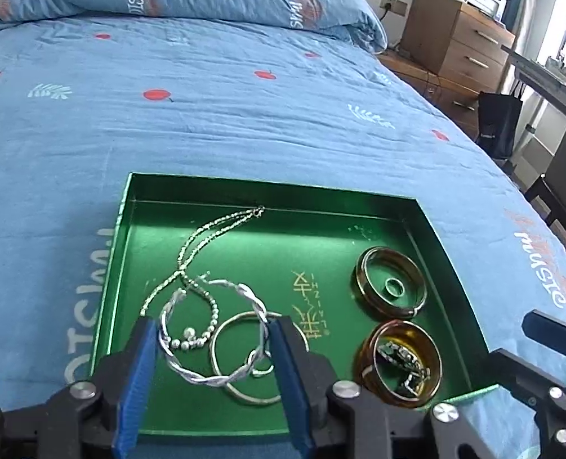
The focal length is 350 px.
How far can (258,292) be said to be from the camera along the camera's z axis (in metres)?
0.267

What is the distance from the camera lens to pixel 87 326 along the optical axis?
0.204 metres

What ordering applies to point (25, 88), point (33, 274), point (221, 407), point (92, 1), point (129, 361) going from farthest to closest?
1. point (92, 1)
2. point (25, 88)
3. point (33, 274)
4. point (221, 407)
5. point (129, 361)

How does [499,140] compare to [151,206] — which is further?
[499,140]

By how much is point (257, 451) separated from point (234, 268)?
0.144 m

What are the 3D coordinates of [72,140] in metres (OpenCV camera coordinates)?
(-0.246, -0.109, 0.347)

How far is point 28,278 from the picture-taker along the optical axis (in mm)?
213

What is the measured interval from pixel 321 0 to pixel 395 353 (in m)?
1.220

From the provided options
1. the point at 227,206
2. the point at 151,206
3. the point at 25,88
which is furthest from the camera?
the point at 25,88

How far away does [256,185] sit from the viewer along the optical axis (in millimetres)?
317

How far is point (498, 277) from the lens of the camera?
374 millimetres

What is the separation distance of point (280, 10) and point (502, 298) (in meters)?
1.096

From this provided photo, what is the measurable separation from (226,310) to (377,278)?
14.6cm

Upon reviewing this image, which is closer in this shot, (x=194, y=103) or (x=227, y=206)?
(x=227, y=206)

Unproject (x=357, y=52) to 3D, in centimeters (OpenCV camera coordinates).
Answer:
(28.8, -62.0, 109.6)

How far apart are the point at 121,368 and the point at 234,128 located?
0.407m

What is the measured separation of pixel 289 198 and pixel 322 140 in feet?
0.632

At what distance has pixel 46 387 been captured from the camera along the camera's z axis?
16.5cm

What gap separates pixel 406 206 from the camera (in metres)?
0.368

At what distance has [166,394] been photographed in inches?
7.50

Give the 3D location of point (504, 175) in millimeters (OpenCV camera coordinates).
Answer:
(502, -117, 652)

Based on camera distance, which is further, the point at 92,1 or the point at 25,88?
the point at 92,1

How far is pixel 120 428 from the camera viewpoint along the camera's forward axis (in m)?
0.060
